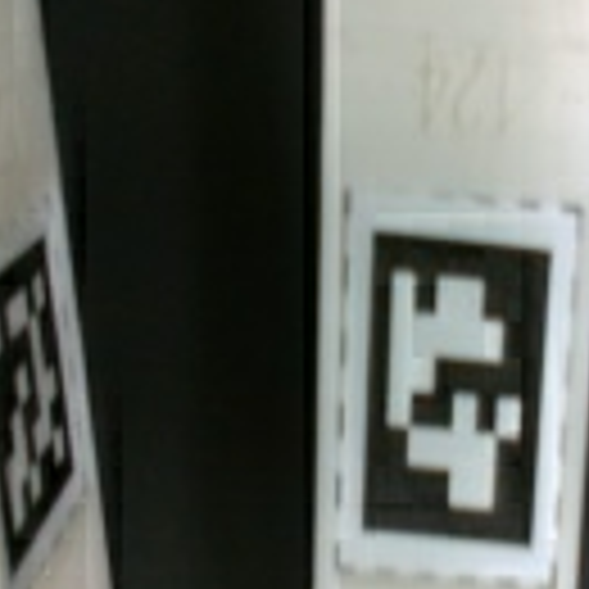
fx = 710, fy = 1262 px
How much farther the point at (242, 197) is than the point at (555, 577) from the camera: 1.3 in.
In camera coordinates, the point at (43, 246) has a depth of 4.0 in.
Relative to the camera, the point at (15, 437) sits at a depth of 3.6 in.
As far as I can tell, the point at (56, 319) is 4.1 in from the camera.
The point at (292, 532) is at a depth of 4.5 in.
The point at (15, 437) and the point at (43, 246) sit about 0.7 in from each other.
